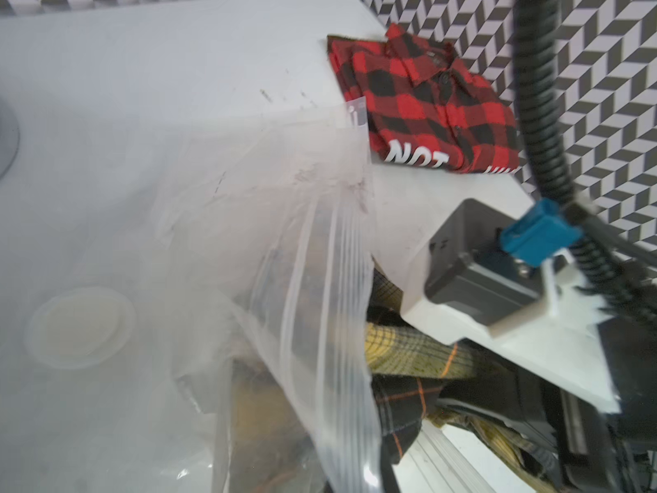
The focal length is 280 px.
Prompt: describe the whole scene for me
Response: A clear zip-style plastic bag lies on a white tabletop, running down toward dark gripper hardware and some yellow and dark plaid fabric. A folded red and black checked shirt with white lettering sits near the top right, and a patterned black, white and grey surface shows past the table edge. A ribbed black hose and a grey block with a blue part are on the right.

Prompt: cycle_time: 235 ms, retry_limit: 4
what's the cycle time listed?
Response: 235 ms

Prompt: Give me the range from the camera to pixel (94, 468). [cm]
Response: 18.7

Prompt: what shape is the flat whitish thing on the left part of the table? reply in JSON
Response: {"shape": "round"}

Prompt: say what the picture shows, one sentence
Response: A wrist or gripper camera view of a white table with a clear plastic bag, a folded red and black checked shirt and some robot or gripper hardware on the right.

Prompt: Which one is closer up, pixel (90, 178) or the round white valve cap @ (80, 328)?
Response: round white valve cap @ (80, 328)

